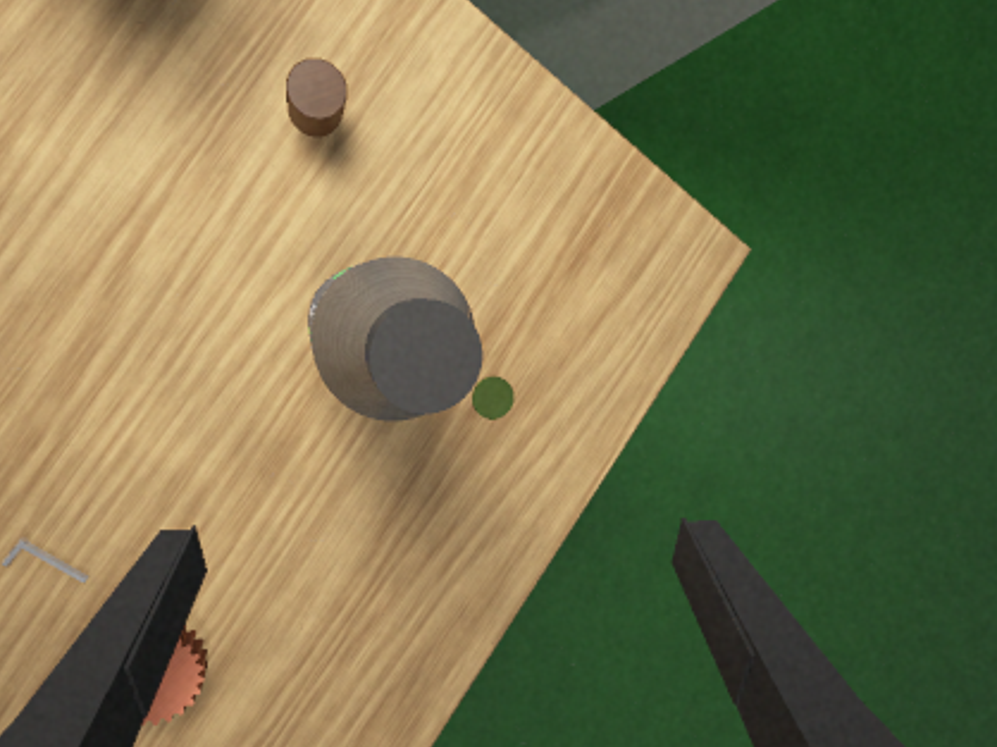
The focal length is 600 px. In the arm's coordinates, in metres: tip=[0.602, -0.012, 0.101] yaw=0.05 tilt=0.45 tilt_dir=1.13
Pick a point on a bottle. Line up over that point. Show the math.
Bottle: at (404, 342)
Spot straight below the gripper: (367, 409)
Offset right in the image ≈ 0.005 m
Offset up in the image ≈ 0.027 m
Image right, in the arm's axes = (cos(yaw), sin(yaw)) = (cos(0.05), sin(0.05)) = (0.999, 0.050)
Image up, in the arm's axes = (-sin(yaw), cos(yaw)) = (-0.050, 0.999)
Move = offset right × image right + offset up × image up = 0.005 × (0.999, 0.050) + 0.027 × (-0.050, 0.999) = (0.004, 0.027) m
Goal = tip + move = (0.602, -0.012) + (0.004, 0.027) = (0.606, 0.015) m
Distance to move = √(0.004² + 0.027²) = 0.027 m
Already lined up (within 0.02 m)? 0.027 ≥ 0.02, so no
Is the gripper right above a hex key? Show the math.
Hex key: at (46, 557)
Spot straight below the gripper: (367, 409)
Offset right in the image ≈ -0.144 m
Offset up in the image ≈ -0.088 m
Image right, in the arm's axes = (cos(yaw), sin(yaw)) = (cos(0.05), sin(0.05)) = (0.999, 0.050)
Image up, in the arm's axes = (-sin(yaw), cos(yaw)) = (-0.050, 0.999)
Move = offset right × image right + offset up × image up = -0.144 × (0.999, 0.050) + (-0.088) × (-0.050, 0.999) = (-0.139, -0.095) m
Goal = tip + move = (0.602, -0.012) + (-0.139, -0.095) = (0.463, -0.107) m
Distance to move = √((-0.139)² + (-0.095)²) = 0.168 m
Lined up (within 0.02 m)? 0.168 ≥ 0.02, so no
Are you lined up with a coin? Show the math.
Coin: at (492, 397)
Spot straight below the gripper: (367, 409)
Offset right in the image ≈ 0.084 m
Offset up in the image ≈ -0.023 m
Image right, in the arm's axes = (cos(yaw), sin(yaw)) = (cos(0.05), sin(0.05)) = (0.999, 0.050)
Image up, in the arm's axes = (-sin(yaw), cos(yaw)) = (-0.050, 0.999)
Move = offset right × image right + offset up × image up = 0.084 × (0.999, 0.050) + (-0.023) × (-0.050, 0.999) = (0.085, -0.019) m
Goal = tip + move = (0.602, -0.012) + (0.085, -0.019) = (0.687, -0.031) m
Distance to move = √(0.085² + (-0.019)²) = 0.087 m
Lined up (within 0.02 m)? 0.087 ≥ 0.02, so no
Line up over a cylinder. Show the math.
Cylinder: at (316, 96)
Spot straight below the gripper: (367, 409)
Offset right in the image ≈ -0.011 m
Offset up in the image ≈ 0.128 m
Image right, in the arm's axes = (cos(yaw), sin(yaw)) = (cos(0.05), sin(0.05)) = (0.999, 0.050)
Image up, in the arm's axes = (-sin(yaw), cos(yaw)) = (-0.050, 0.999)
Move = offset right × image right + offset up × image up = -0.011 × (0.999, 0.050) + 0.128 × (-0.050, 0.999) = (-0.017, 0.127) m
Goal = tip + move = (0.602, -0.012) + (-0.017, 0.127) = (0.585, 0.115) m
Distance to move = √((-0.017)² + 0.127²) = 0.128 m
Already lined up (within 0.02 m)? 0.128 ≥ 0.02, so no
